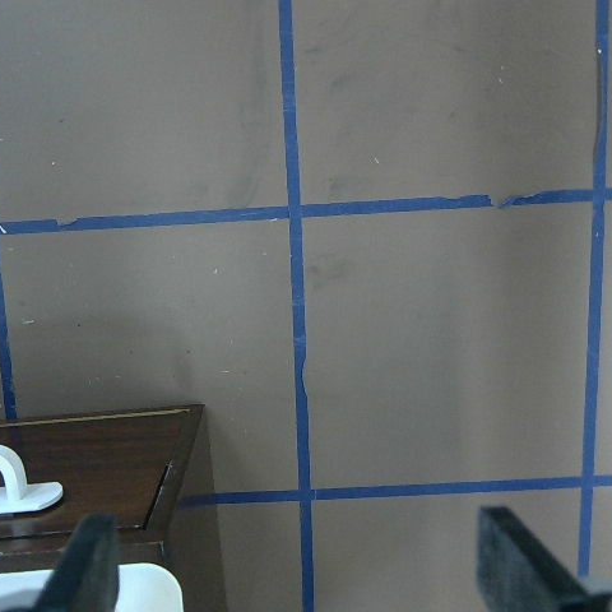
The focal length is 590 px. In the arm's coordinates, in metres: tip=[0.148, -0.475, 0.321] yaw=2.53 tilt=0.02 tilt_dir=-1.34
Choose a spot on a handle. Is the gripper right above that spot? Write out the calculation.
Handle: at (21, 496)
Spot straight below the gripper: (272, 341)
Gap right in the image ≈ -0.144 m
Gap up in the image ≈ -0.061 m
Image right, in the arm's axes = (cos(yaw), sin(yaw)) = (cos(2.53), sin(2.53)) = (-0.819, 0.574)
Image up, in the arm's axes = (-sin(yaw), cos(yaw)) = (-0.574, -0.819)
Move = gap right × image right + gap up × image up = -0.144 × (-0.819, 0.574) + (-0.061) × (-0.574, -0.819) = (0.153, -0.033) m
New position = tip + move = (0.148, -0.475) + (0.153, -0.033) = (0.301, -0.508) m
Distance to move = √(0.153² + (-0.033)²) = 0.157 m
Lined up (within 0.02 m)? 0.157 ≥ 0.02, so no
